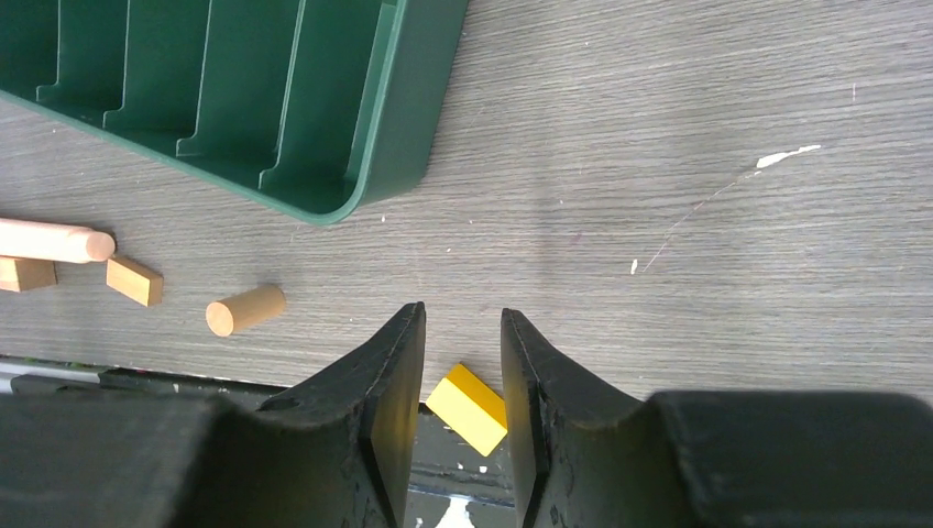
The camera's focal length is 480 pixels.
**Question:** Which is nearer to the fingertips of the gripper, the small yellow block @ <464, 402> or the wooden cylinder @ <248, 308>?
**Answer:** small yellow block

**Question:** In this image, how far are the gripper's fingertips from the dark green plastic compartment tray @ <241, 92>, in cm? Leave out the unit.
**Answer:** 22.6

